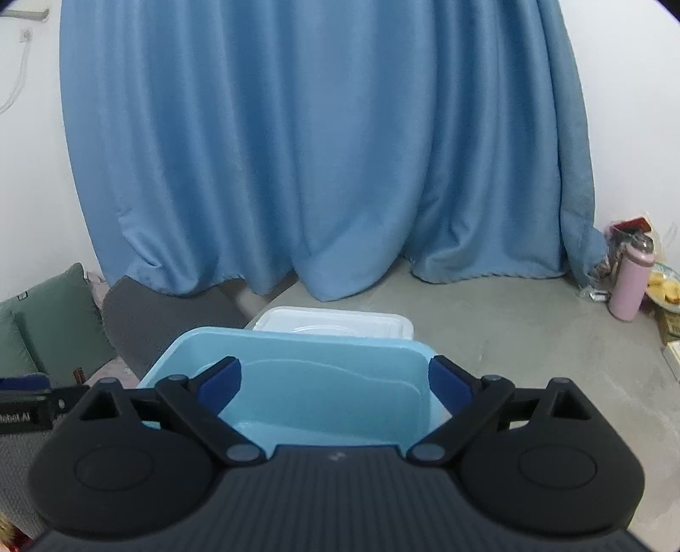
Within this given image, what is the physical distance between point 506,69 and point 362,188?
1.435 ft

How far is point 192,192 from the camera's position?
2.639 ft

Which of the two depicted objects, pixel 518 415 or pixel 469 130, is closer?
pixel 518 415

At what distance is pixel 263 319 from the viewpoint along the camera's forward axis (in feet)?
2.240

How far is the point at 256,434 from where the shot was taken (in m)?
0.428

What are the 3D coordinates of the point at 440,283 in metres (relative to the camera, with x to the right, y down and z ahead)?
(0.251, -0.011, 0.742)

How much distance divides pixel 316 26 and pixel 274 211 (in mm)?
493

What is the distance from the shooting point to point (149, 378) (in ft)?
0.980

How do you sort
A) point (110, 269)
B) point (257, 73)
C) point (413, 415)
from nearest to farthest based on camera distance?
point (413, 415) → point (257, 73) → point (110, 269)

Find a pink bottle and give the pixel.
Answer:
[629,285]

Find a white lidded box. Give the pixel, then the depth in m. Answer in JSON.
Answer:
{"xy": [336, 321], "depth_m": 0.643}

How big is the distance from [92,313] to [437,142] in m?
1.510

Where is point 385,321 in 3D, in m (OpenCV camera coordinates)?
(0.094, 0.067, 0.614)

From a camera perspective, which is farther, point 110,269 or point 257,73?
point 110,269

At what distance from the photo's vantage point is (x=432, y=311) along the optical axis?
65.2 centimetres

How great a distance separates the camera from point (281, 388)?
0.387 meters

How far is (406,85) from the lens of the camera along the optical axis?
52.7 centimetres

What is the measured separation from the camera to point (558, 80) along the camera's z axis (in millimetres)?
432

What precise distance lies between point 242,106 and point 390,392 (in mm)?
704
